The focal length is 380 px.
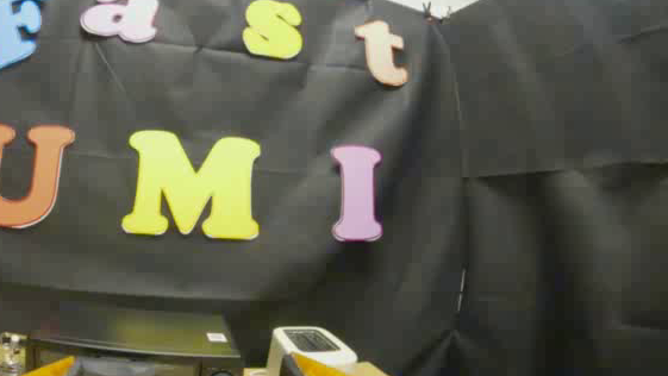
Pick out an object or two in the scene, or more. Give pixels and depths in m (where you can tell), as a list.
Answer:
- white toaster (314, 348): 0.661 m
- small glass jar (4, 358)

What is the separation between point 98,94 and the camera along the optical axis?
2.772ft

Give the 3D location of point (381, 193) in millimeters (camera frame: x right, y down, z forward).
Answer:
(146, 17, 1154)

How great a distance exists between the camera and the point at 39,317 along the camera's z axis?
2.193 ft

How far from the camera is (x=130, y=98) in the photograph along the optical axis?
2.908 ft

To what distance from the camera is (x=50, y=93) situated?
0.781 m

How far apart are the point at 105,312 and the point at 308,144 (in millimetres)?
733

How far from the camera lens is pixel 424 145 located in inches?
49.58

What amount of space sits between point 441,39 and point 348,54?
0.500 m

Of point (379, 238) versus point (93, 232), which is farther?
point (379, 238)

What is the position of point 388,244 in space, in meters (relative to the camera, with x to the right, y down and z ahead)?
(0.172, 0.187, 1.143)

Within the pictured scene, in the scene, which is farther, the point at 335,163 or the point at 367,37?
the point at 367,37

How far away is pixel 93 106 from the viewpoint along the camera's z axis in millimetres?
835

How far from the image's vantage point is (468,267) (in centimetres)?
124.8

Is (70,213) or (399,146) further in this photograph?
(399,146)

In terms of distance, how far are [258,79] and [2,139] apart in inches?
29.22

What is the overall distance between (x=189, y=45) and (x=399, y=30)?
0.796 metres

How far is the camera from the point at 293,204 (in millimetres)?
1028
